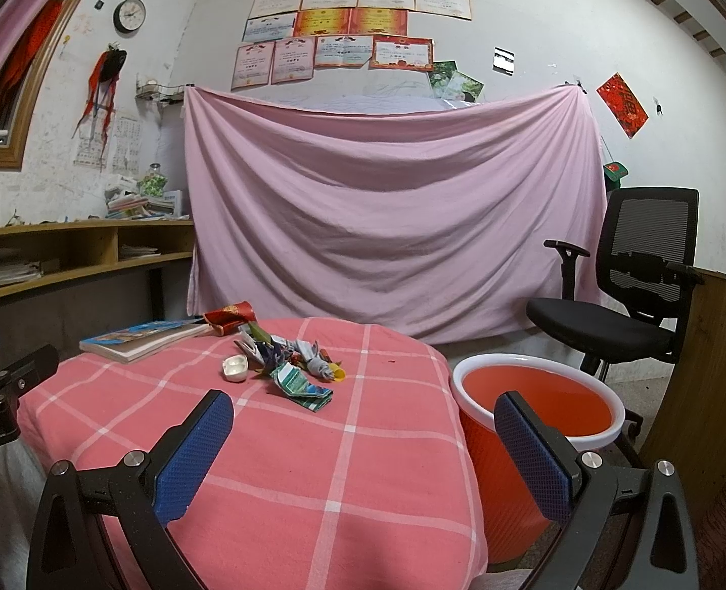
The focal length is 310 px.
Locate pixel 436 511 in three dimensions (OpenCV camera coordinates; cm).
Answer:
(5.0, 14.4, 16.7)

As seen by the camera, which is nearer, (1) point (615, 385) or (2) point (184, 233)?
(2) point (184, 233)

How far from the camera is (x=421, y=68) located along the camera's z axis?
1075mm

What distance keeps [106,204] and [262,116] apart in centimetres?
76.2

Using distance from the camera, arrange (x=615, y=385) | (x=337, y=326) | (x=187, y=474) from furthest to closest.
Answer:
(x=615, y=385), (x=337, y=326), (x=187, y=474)

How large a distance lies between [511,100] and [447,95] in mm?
290

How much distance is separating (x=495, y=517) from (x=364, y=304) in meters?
0.936

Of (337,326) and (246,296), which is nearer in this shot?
(337,326)

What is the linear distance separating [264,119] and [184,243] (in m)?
0.605

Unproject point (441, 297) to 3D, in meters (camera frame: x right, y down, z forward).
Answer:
(0.305, 0.010, 1.190)

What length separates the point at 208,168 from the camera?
110.1 cm

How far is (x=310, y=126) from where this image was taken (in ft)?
3.613

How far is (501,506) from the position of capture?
12.24 inches

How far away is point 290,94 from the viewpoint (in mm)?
1123

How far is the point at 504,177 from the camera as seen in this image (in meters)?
1.113

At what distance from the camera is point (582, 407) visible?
39.5cm

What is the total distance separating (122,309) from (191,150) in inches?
30.03

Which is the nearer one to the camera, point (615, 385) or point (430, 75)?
point (430, 75)

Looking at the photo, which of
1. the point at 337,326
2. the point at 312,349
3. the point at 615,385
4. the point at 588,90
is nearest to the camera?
the point at 312,349

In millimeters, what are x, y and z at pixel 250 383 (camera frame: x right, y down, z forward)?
(-121, 94, 308)

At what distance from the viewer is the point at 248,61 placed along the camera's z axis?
42.91 inches

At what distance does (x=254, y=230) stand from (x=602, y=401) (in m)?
1.190

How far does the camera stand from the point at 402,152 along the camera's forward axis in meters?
1.111
